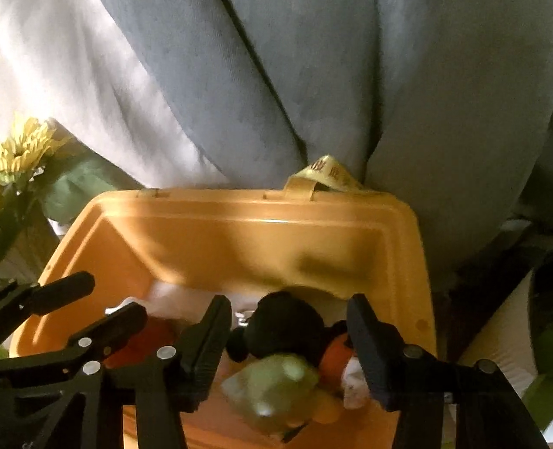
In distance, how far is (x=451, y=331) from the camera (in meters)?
0.23

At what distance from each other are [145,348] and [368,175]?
0.762ft

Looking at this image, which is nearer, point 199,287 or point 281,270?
point 281,270

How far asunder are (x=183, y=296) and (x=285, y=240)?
0.533 ft

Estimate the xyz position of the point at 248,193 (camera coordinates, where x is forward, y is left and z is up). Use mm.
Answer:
(198, 20, 23)

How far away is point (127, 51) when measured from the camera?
200mm

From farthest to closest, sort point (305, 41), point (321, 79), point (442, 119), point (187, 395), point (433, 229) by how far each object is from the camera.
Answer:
point (433, 229) → point (321, 79) → point (305, 41) → point (442, 119) → point (187, 395)

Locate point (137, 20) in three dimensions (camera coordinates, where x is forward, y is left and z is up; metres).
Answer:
(0.109, 0.085, 0.121)

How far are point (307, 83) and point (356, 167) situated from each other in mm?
71

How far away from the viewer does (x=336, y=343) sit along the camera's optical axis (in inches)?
6.85

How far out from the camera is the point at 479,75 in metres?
0.07

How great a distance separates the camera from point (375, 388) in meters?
0.07

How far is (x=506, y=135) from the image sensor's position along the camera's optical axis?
0.289 ft

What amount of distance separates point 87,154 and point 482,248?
38.7 cm

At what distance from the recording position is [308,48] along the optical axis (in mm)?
126

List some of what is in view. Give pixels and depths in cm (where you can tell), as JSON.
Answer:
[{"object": "orange plastic bin", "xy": [411, 278], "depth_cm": 13.3}, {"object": "orange band", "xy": [300, 189]}, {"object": "green plush", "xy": [280, 387], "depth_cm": 15.3}]

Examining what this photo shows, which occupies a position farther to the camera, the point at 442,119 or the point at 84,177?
the point at 84,177

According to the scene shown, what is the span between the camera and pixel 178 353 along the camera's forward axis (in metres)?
0.07
